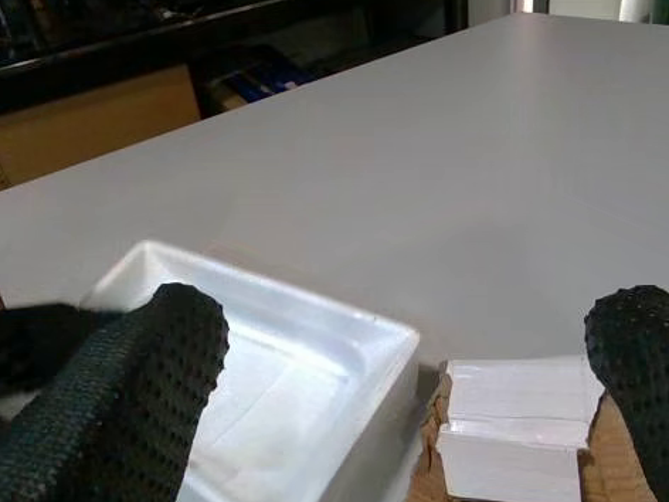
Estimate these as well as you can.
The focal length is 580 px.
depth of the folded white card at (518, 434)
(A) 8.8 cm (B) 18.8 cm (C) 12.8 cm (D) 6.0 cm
(B) 18.8 cm
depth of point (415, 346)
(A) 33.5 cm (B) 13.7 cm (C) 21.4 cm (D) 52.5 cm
(C) 21.4 cm
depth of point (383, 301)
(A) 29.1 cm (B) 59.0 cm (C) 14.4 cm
(A) 29.1 cm
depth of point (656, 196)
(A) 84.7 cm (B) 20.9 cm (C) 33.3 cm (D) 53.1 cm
(C) 33.3 cm
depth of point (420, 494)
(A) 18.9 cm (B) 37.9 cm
(A) 18.9 cm
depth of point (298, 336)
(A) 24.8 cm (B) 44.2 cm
(A) 24.8 cm
